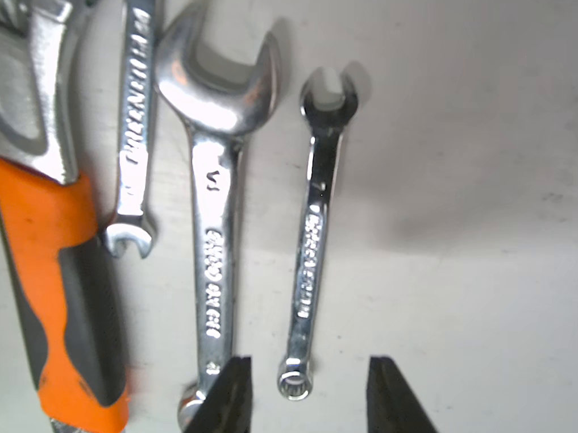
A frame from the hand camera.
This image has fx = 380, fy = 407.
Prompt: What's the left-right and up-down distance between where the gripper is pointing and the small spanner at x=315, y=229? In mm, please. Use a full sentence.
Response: To point right at the small spanner at x=315, y=229, I need to shift 5 mm to the right and 21 mm up.

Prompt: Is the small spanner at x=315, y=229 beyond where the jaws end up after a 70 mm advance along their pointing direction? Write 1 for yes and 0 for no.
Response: 0

